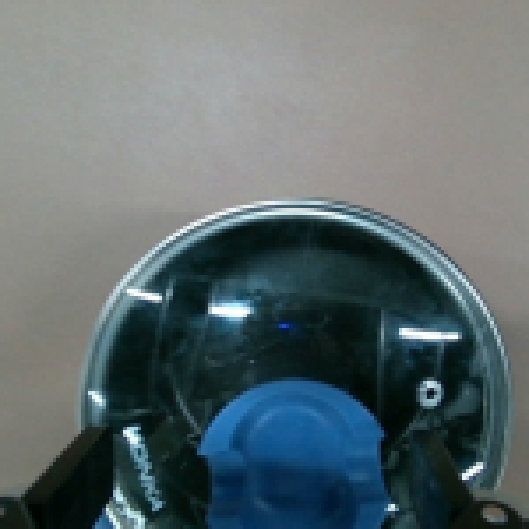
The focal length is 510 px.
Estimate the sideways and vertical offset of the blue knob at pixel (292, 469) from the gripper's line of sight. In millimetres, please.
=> 9 millimeters right, 2 millimeters down
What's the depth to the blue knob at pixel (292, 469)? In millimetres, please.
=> ~149 millimeters
